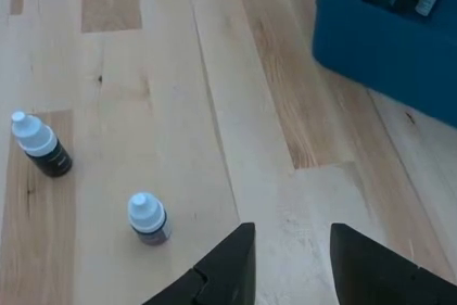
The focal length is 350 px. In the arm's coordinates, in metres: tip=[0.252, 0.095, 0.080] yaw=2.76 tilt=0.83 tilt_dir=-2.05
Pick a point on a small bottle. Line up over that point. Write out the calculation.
Small bottle: pixel (37, 140)
Spot straight below the gripper: (256, 289)
Error right in the picture ~ -0.121 m
Error up in the picture ~ 0.066 m
Picture right, in the arm's axes = (cos(yaw), sin(yaw)) = (cos(2.76), sin(2.76)) = (-0.928, 0.372)
Picture up, in the arm's axes = (-sin(yaw), cos(yaw)) = (-0.372, -0.928)
Move = error right * picture right + error up * picture up = -0.121 * (-0.928, 0.372) + 0.066 * (-0.372, -0.928) = (0.088, -0.106) m
Target = tip + move = (0.252, 0.095) + (0.088, -0.106) = (0.340, -0.011) m
Length of the move = sqrt(0.088**2 + (-0.106)**2) = 0.138 m
Lined up before moving (within 0.02 m)? 0.138 >= 0.02, so no
